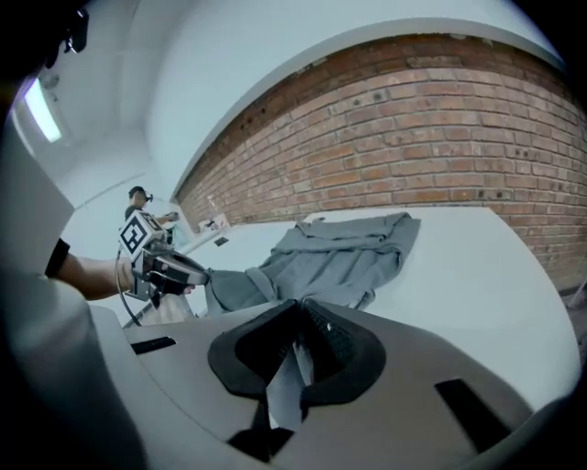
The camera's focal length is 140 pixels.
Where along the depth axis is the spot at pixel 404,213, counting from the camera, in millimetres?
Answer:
371
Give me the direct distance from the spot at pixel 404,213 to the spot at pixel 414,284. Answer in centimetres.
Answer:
25.8
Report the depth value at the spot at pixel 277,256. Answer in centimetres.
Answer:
43.8
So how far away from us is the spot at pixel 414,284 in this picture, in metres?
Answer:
0.202
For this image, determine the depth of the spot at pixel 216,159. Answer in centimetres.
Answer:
95.5
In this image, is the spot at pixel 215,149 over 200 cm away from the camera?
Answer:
no
